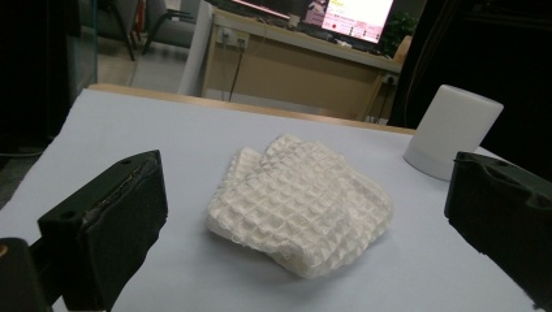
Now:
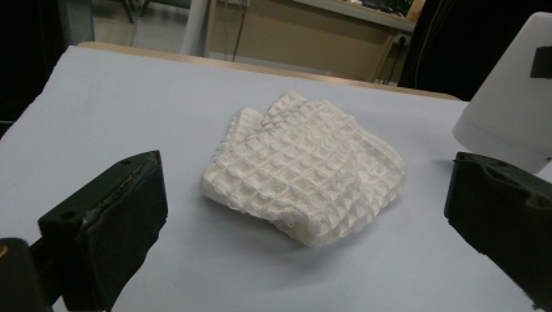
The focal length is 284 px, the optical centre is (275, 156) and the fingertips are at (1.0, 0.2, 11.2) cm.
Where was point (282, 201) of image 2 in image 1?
[279, 235]
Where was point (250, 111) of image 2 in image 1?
[249, 150]
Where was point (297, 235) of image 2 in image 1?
[293, 267]
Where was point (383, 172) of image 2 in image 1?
[371, 208]
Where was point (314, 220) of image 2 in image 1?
[308, 252]
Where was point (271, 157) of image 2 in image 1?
[269, 195]
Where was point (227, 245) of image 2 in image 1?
[229, 276]
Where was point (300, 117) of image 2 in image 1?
[294, 158]
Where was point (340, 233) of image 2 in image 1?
[332, 265]
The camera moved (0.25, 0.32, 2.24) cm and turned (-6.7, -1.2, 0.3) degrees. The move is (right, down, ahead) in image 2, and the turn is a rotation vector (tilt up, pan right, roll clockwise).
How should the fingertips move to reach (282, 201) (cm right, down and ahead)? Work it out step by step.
Match in image 1: (279, 235)
Lens distortion: small
With the camera's turn undone = (279, 235) rotated by (6.7, 1.2, -0.3) degrees = (285, 200)
Disparity in x = 285 - 282 = 3 px, too small to triangulate
Depth by eye ≈ 14.8 cm
Right of the camera = (x - centre x) · depth / focal length = (282 - 275) · 14.8 / 284 = 0.4 cm
Down from the camera = (y - centre y) · depth / focal length = (201 - 156) · 14.8 / 284 = 2.3 cm
Offset = (right, down, depth) - fingertips = (0.4, 2.3, 14.8) - (1.0, 0.2, 11.2) = (-0.6, 2.1, 3.6) cm
If I closed now, would that point be between the fingertips? no
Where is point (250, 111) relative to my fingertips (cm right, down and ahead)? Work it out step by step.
Match in image 1: (249, 150)
Lens distortion: small
With the camera's turn undone = (249, 150) rotated by (6.7, 1.2, -0.3) degrees = (255, 117)
Disparity in y = 117 - 111 = 6 px, too small to triangulate
Depth by eye ≈ 28.2 cm
Right of the camera = (x - centre x) · depth / focal length = (250 - 275) · 28.2 / 284 = -2.5 cm
Down from the camera = (y - centre y) · depth / focal length = (111 - 156) · 28.2 / 284 = -4.5 cm
Offset = (right, down, depth) - fingertips = (-2.5, -4.5, 28.2) - (1.0, 0.2, 11.2) = (-3.5, -4.7, 17.0) cm
If I closed now, would that point be between the fingertips? no
